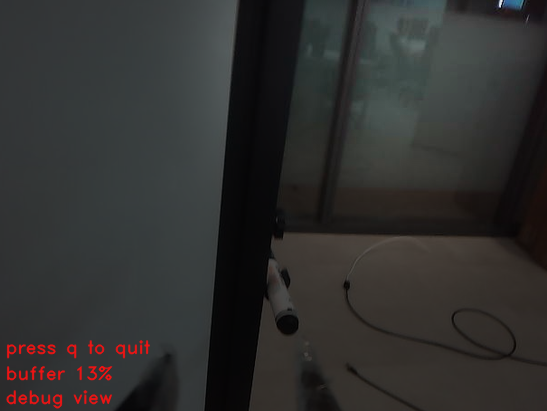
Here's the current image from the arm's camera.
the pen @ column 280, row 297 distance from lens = 0.29 m
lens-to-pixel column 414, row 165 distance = 2.14 m
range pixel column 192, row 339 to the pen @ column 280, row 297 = 0.09 m
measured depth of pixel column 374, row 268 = 1.99 m
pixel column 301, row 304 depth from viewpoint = 1.65 m
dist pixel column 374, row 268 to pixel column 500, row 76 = 1.11 m
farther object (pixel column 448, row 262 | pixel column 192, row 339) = pixel column 448, row 262
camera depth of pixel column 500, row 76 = 1.99 m
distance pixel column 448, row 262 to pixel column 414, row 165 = 0.53 m
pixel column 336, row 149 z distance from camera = 2.01 m
